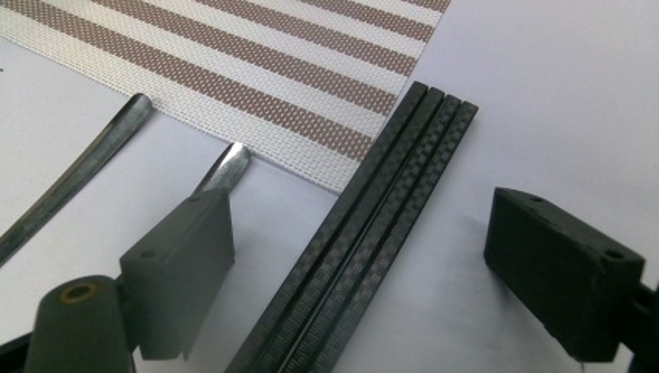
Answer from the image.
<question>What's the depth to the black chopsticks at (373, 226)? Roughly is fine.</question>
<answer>4 in.</answer>
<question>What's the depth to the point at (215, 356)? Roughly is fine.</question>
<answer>3 in.</answer>
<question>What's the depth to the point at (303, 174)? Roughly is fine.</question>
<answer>4 in.</answer>
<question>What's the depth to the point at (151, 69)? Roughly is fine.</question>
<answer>5 in.</answer>
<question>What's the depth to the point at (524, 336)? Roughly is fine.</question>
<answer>4 in.</answer>
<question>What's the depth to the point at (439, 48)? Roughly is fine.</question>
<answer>6 in.</answer>
